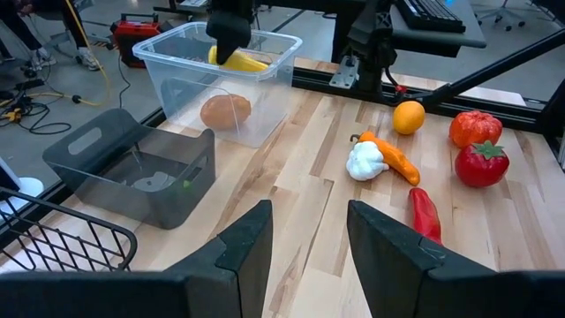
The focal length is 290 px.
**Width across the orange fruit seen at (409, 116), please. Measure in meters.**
0.057

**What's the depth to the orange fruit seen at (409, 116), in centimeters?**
52.9

